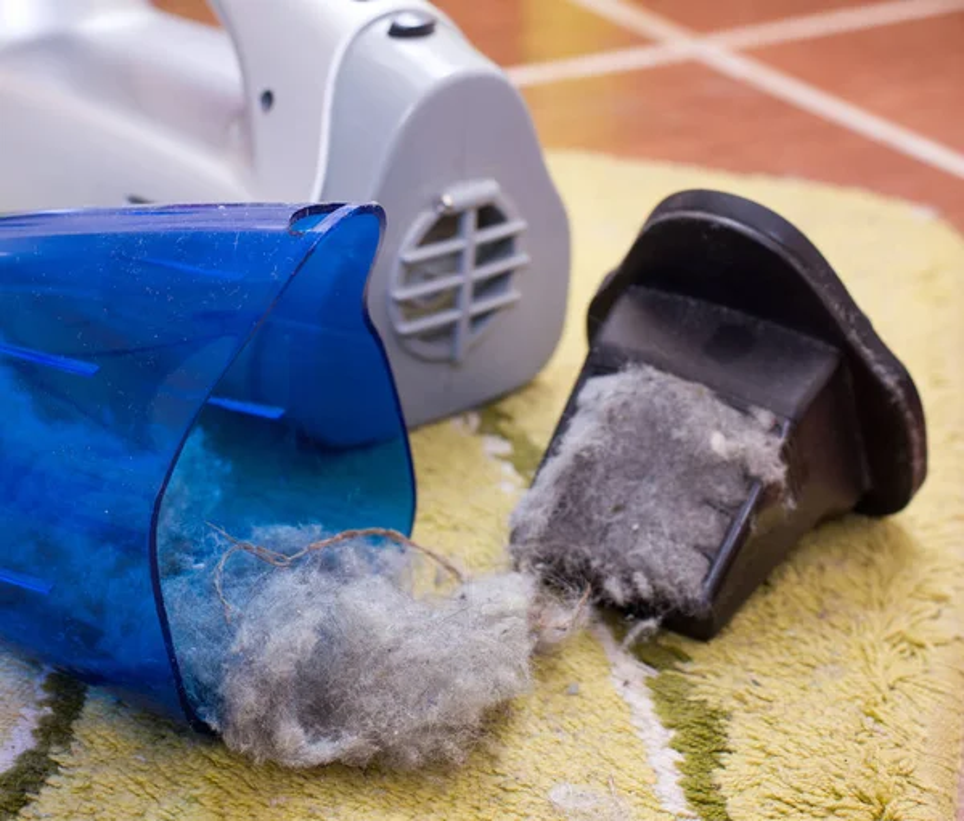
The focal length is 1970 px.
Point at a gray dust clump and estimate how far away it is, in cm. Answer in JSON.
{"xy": [643, 489], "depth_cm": 53.9}
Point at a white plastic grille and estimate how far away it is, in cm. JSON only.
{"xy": [457, 272], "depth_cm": 59.6}
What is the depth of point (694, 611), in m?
0.524
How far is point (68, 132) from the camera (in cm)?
62.6
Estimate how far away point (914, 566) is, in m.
0.571
